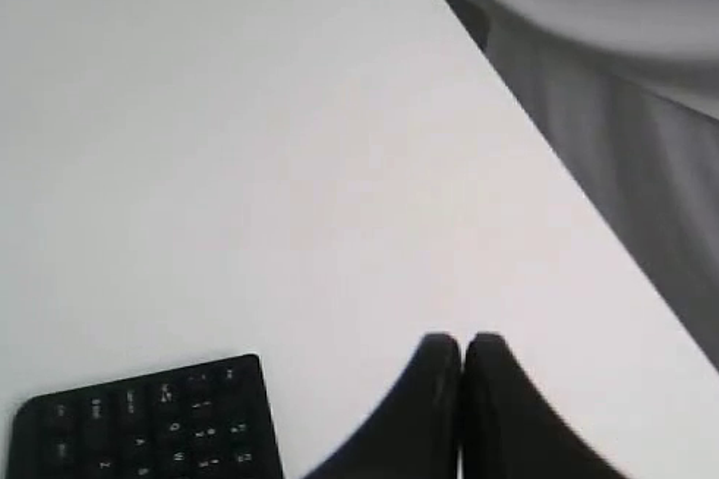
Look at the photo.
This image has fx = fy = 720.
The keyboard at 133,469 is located thirty-six centimetres from the end effector's fingertips.
